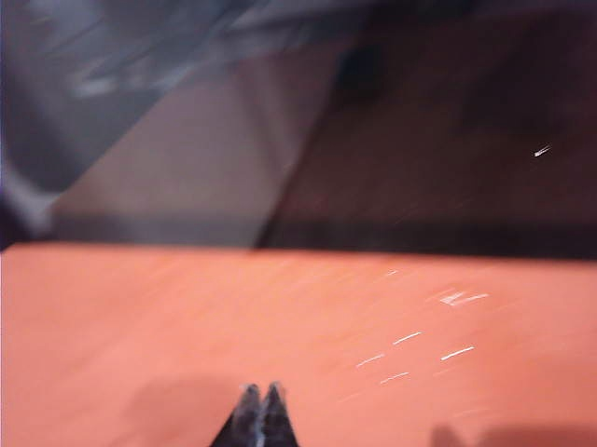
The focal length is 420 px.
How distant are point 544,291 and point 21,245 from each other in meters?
0.61

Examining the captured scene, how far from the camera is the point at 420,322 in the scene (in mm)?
336

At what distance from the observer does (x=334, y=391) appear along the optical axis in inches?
12.30

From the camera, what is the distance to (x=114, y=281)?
465 mm

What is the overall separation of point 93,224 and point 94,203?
0.05m

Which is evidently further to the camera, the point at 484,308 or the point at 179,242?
the point at 179,242

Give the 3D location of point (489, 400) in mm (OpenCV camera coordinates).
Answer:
(123, 119, 282)

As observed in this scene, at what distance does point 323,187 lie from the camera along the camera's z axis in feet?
1.63

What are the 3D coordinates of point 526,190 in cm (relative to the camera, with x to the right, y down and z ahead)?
(21.6, -3.1, 41.4)

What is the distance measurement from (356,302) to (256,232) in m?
0.16

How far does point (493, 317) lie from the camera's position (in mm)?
324

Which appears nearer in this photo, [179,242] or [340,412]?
[340,412]

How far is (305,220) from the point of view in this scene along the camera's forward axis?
465 mm

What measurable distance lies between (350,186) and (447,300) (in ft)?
0.61

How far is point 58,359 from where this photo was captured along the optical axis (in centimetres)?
40.1

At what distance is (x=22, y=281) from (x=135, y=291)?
0.562ft

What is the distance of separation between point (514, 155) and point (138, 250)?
431mm

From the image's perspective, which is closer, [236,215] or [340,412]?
[340,412]

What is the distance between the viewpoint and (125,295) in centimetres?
44.4

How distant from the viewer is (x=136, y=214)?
21.89 inches

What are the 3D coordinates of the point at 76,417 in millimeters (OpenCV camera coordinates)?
(-187, 161, 350)
